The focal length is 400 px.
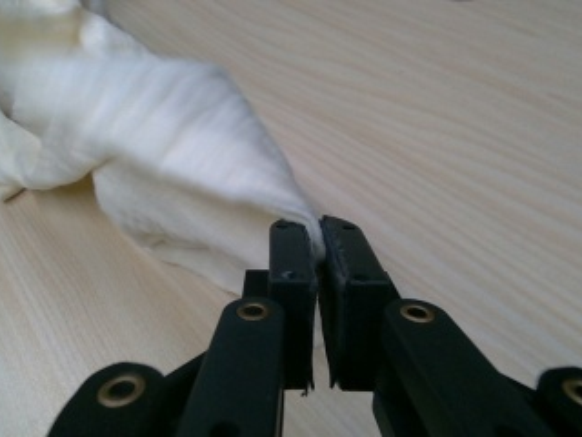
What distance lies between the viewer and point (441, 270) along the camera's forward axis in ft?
0.577

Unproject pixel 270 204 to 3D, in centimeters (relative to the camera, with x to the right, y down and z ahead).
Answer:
(-0.6, -0.4, 11.2)

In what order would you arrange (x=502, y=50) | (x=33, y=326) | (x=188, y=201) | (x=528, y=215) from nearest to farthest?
(x=188, y=201) → (x=33, y=326) → (x=528, y=215) → (x=502, y=50)

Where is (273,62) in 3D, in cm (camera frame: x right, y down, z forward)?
(-1.2, -10.8, 27.3)

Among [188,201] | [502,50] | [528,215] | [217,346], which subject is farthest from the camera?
[502,50]

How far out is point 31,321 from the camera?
169 mm

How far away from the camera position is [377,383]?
0.075m

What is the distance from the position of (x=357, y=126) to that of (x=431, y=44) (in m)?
0.100

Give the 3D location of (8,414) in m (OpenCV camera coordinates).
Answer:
(-0.110, 0.076, 0.147)

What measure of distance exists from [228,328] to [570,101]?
0.262m

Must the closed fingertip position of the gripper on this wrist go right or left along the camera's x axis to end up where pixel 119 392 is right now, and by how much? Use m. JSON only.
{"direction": "left", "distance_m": 0.028}

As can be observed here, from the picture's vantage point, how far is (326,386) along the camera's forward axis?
0.147 m

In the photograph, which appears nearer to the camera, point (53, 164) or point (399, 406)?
point (399, 406)

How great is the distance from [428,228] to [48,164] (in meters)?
0.187

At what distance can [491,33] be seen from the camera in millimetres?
282

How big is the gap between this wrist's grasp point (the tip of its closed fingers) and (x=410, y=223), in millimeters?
95

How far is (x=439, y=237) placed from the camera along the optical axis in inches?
7.30

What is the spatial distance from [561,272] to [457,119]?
101 millimetres

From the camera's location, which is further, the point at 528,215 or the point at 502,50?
the point at 502,50

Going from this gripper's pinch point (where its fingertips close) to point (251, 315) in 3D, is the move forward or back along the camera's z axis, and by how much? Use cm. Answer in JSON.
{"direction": "back", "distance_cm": 4.3}

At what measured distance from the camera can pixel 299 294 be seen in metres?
0.074

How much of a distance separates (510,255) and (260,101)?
0.535ft

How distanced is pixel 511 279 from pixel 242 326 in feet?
0.485

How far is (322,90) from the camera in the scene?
252 mm

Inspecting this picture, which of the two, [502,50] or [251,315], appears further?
[502,50]

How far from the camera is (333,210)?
197 mm

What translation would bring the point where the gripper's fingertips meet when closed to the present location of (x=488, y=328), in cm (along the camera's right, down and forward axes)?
(7.5, 3.7, 4.7)
